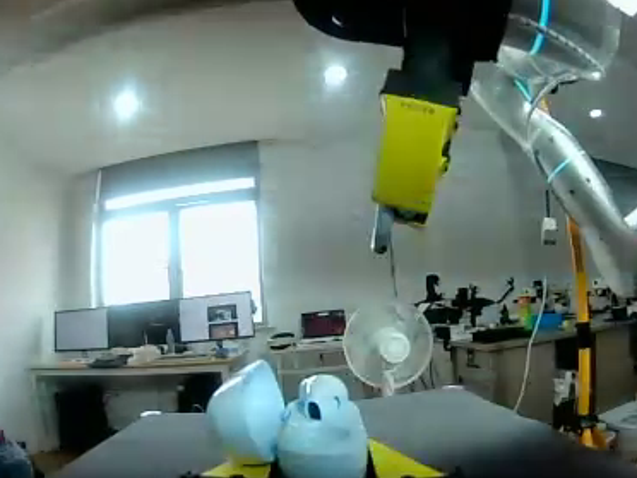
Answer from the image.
**Between pixel (119,72) and the case at (312,434), what's closest to the camera?**
the case at (312,434)

**what depth is pixel (65,336) at**
around 8 ft

**Find the distance between the case at (312,434) and pixel (65,336).**
around 10 ft

**Depth of pixel (89,221) from the viewer?**
around 9 ft

**How much extra distance from the camera does pixel (327,165) have compared with pixel (238,35)?**
around 4 ft

**Not the pixel distance, the real one: how far is pixel (119,72) from pixel (238,35)?**
around 3 ft

